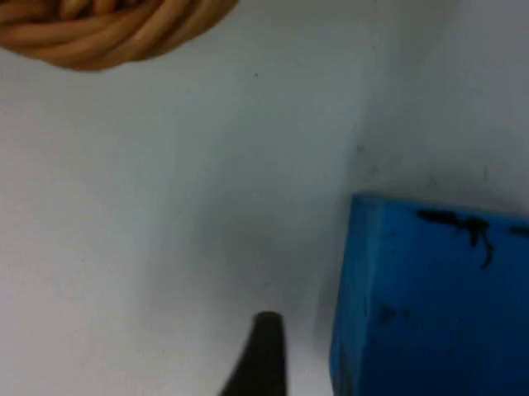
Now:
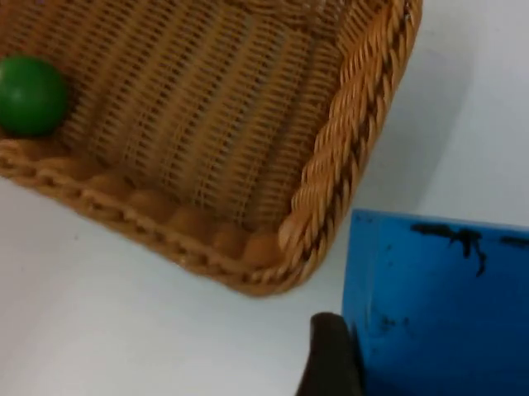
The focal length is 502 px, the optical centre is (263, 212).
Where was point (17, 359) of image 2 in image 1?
out of view
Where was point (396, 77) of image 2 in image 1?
out of view
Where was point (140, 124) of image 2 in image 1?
out of view
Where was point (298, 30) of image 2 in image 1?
out of view
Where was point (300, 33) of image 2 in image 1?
out of view
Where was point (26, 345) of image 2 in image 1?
out of view
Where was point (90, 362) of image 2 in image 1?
out of view
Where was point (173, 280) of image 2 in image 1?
out of view
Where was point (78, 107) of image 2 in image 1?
out of view
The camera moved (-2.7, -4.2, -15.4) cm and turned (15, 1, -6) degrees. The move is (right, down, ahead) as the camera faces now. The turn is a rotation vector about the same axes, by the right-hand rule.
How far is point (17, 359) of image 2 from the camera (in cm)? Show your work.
Match in image 1: out of view, so can't triangulate
Estimated depth ≈ 28.8 cm
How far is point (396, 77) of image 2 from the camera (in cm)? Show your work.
Match in image 1: out of view, so can't triangulate
Estimated depth ≈ 25.2 cm
